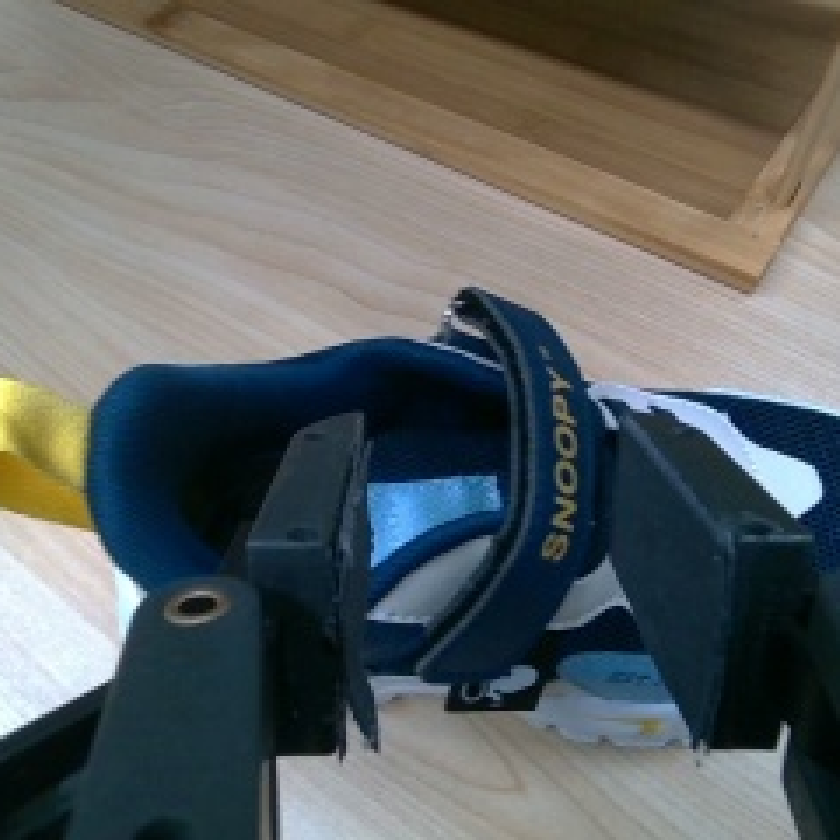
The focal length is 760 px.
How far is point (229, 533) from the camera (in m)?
0.184
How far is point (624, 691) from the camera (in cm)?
18.0
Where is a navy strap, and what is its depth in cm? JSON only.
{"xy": [488, 624], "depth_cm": 14.9}
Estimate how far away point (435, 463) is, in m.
0.188
